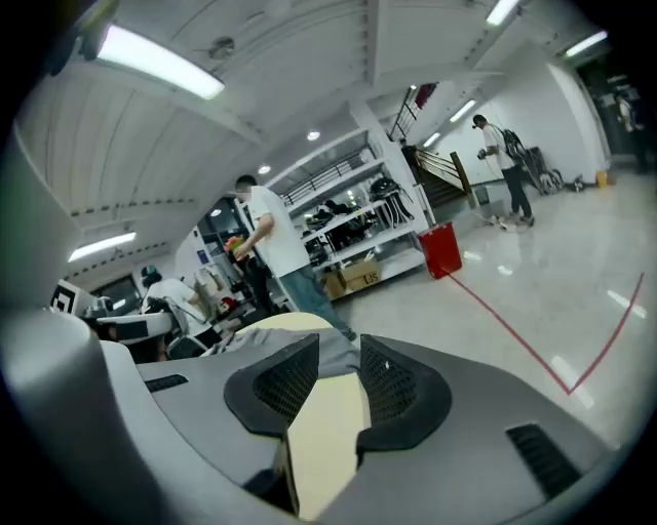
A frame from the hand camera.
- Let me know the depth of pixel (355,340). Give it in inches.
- It's roughly 51.1 in from the lens.
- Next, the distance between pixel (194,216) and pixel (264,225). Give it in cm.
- 284.8 cm or so.
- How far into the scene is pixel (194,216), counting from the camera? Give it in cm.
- About 243.8 cm.
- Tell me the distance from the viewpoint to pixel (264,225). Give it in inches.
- Looks like 39.8 in.
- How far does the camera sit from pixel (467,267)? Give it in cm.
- Approximately 135.7 cm.
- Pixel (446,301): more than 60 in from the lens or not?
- No
